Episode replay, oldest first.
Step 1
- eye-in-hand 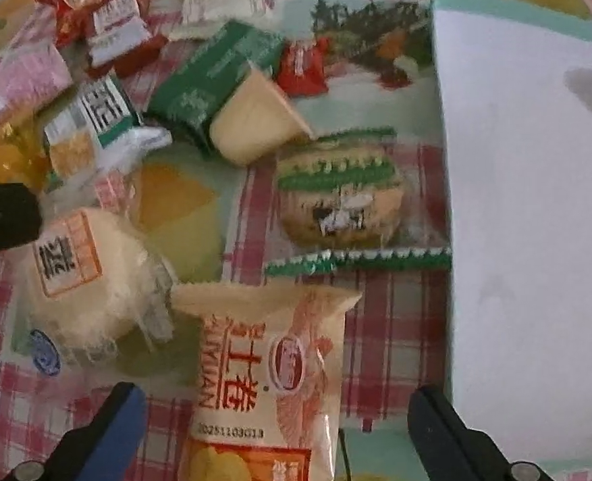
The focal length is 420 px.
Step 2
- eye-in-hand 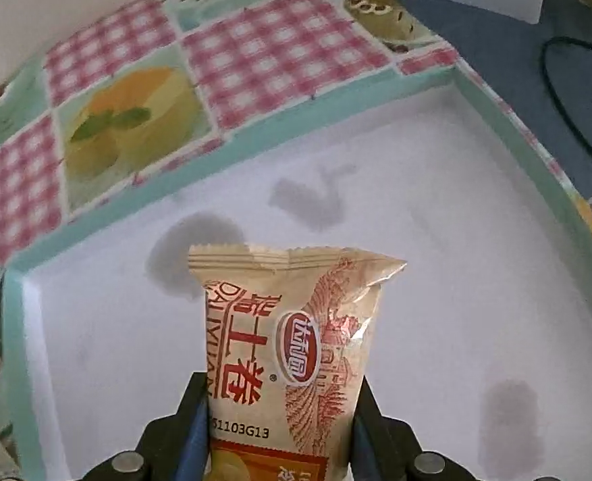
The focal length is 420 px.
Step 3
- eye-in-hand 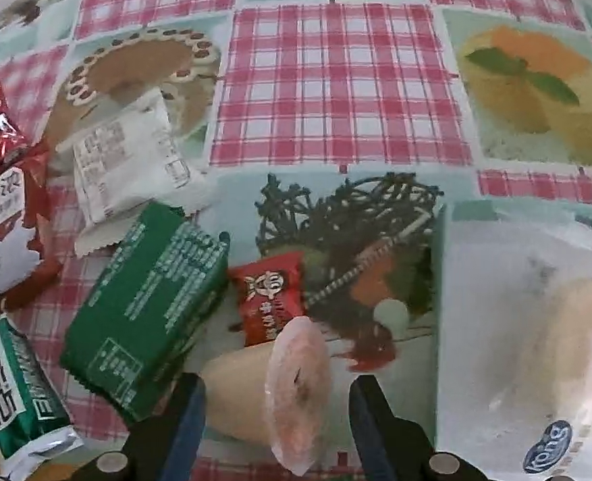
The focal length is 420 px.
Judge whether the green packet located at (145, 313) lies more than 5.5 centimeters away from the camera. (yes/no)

Yes.

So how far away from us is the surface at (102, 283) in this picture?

14.2 centimeters.

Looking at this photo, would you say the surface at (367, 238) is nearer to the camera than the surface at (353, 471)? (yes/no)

No.

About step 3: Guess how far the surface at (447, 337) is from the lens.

11.7 centimeters.

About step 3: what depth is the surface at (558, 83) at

19.7 centimeters.

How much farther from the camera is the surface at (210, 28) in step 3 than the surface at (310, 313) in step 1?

9.9 centimeters.

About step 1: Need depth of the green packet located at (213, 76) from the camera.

18.9 centimeters.

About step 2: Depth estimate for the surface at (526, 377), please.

15.9 centimeters.

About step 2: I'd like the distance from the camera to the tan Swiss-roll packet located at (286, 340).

9.4 centimeters.

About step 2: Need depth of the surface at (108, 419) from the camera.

18.3 centimeters.

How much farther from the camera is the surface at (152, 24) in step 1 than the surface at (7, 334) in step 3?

11.5 centimeters.

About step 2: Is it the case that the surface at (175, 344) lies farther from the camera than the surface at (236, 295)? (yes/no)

Yes.

